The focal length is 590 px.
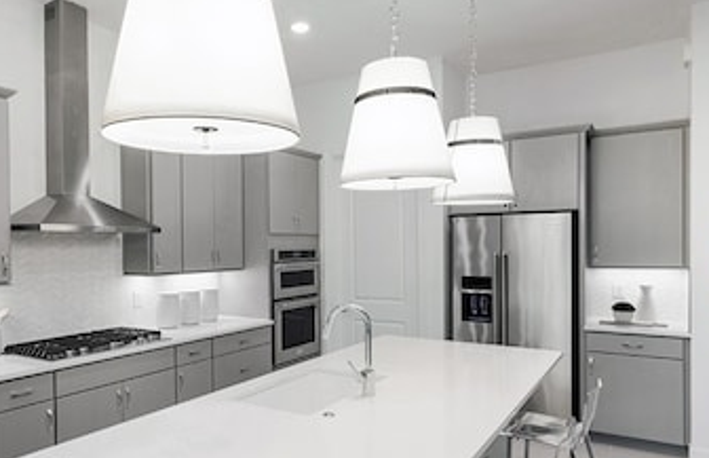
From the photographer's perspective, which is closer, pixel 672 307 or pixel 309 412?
pixel 309 412

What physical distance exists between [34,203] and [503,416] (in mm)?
2905

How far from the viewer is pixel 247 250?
4931mm

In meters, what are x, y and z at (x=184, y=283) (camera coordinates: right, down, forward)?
(-1.39, 0.45, 4.62)

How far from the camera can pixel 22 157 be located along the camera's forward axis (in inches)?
138

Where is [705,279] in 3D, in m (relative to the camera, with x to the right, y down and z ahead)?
(2.22, 0.35, 4.06)

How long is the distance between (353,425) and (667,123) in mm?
3740

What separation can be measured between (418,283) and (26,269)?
3.06 metres

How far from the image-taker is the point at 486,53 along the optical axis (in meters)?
5.04

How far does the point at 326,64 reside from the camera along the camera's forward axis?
522cm

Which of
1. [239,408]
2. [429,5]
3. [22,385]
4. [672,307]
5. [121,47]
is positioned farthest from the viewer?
[672,307]

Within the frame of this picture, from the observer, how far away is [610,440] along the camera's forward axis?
4.57 metres

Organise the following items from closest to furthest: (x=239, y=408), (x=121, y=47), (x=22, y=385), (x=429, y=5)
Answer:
(x=121, y=47), (x=239, y=408), (x=22, y=385), (x=429, y=5)

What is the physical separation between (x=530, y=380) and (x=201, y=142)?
1.88 m

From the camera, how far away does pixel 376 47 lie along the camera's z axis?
4.85m

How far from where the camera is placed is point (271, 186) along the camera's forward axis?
4952 mm

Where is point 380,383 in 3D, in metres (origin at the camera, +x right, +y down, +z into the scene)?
(0.10, 0.69, 2.60)

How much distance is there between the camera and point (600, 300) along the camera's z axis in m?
5.12

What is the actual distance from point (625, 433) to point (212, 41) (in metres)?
4.37

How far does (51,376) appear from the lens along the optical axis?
9.46 ft

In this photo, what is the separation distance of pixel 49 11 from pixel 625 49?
426 centimetres

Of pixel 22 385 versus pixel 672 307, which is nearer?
pixel 22 385

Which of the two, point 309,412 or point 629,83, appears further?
point 629,83
